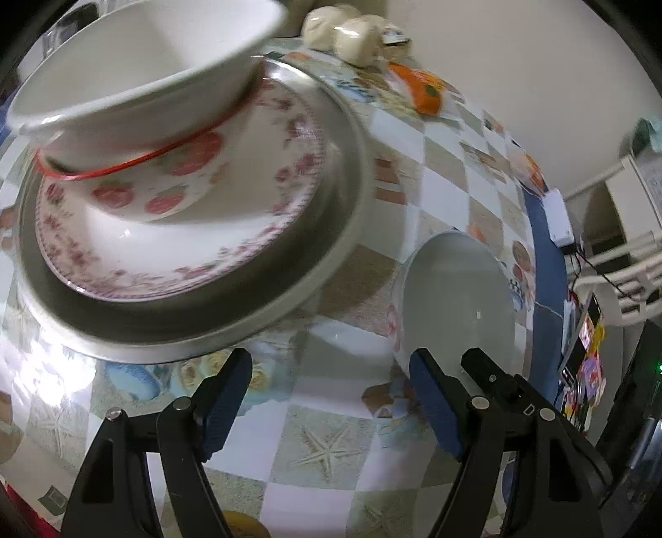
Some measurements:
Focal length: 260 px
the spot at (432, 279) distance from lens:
17.2 cm
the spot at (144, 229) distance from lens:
10.9 cm
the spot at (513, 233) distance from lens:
27.8 cm
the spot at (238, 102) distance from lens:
7.3 cm
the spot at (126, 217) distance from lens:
9.0 cm
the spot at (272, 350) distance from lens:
15.0 cm
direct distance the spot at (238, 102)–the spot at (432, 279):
15.9 cm
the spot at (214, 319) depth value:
8.8 cm
